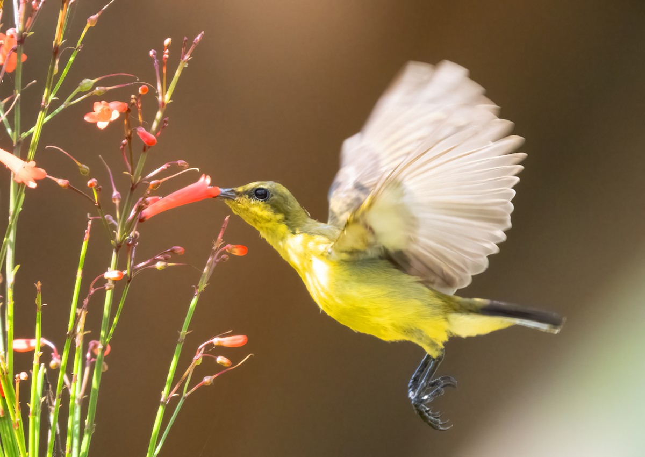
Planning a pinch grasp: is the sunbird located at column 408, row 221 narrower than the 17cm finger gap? Yes.
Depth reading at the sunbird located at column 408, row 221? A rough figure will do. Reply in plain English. I'd estimate 22cm.
